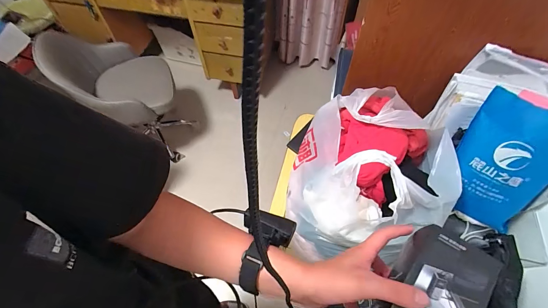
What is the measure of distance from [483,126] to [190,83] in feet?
6.992

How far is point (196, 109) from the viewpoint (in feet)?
5.796

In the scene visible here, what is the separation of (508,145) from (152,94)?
1.515m

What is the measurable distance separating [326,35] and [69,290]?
1.899 metres

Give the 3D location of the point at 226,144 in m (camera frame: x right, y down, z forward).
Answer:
(-0.301, -0.058, 1.745)

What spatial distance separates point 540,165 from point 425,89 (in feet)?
1.088

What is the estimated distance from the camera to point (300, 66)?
2.180 meters

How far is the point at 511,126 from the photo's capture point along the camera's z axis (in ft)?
1.795

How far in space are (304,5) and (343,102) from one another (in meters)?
1.394

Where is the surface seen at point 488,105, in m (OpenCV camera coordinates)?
(0.446, -0.100, 0.578)

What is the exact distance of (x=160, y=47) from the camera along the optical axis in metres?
2.249

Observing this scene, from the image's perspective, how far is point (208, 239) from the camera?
1.106 ft

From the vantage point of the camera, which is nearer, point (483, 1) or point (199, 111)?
point (483, 1)

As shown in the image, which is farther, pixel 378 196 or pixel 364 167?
pixel 378 196

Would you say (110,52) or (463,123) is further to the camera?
(110,52)

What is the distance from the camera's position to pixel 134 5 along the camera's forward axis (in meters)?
1.546

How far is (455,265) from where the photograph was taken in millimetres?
295

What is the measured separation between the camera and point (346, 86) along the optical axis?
0.890 meters

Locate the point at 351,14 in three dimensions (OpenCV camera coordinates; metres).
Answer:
(0.422, -0.755, 1.509)

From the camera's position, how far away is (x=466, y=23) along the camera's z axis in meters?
0.633

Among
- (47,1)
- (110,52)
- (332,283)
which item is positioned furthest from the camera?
(47,1)

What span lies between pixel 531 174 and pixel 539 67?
0.265m

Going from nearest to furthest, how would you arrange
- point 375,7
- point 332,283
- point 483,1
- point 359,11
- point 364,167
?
point 332,283, point 364,167, point 483,1, point 375,7, point 359,11
